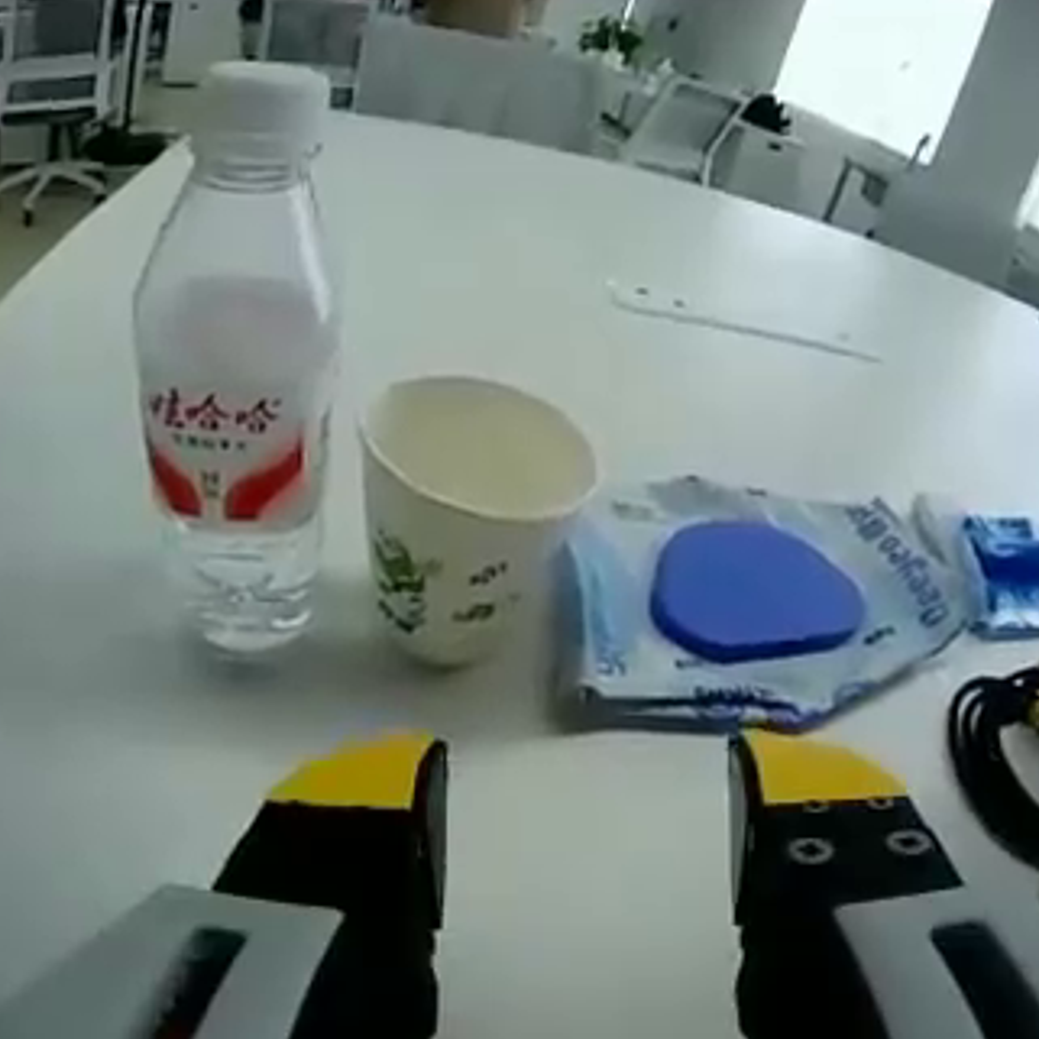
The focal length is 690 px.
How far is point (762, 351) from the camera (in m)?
0.558
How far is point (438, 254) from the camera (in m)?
0.529
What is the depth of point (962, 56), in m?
2.766
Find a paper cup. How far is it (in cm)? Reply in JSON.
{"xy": [474, 516], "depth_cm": 17.8}
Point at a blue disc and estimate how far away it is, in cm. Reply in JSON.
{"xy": [749, 597], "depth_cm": 28.5}
